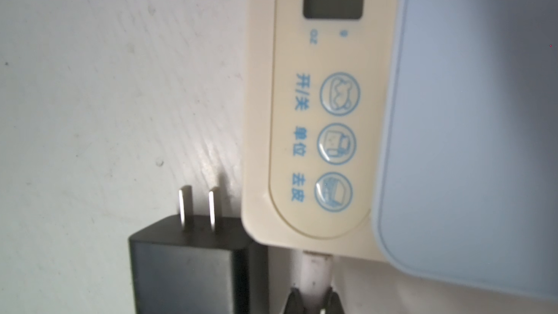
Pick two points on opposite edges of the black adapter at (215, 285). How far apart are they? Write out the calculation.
Actual span ~ 5.1 cm
Edges: (133, 287), (268, 284)
Span in the image = sqrt((268 - 133)**2 + (287 - 284)**2) = 135 px
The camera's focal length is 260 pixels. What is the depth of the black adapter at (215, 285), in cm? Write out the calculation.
Distance = focal length * actual span / span in the image = 260 * 5.1 / 135 = 9.8 cm
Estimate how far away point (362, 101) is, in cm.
7.1
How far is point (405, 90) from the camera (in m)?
0.07
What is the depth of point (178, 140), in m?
0.11
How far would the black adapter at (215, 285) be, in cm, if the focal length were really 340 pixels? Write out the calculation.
Distance = focal length * actual span / span in the image = 340 * 5.1 / 135 = 12.8 cm
